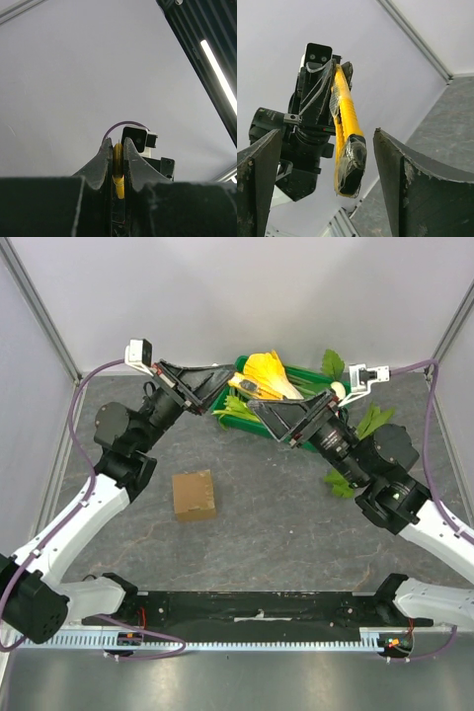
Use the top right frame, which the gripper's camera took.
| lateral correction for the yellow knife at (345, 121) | Right 0.011 m |
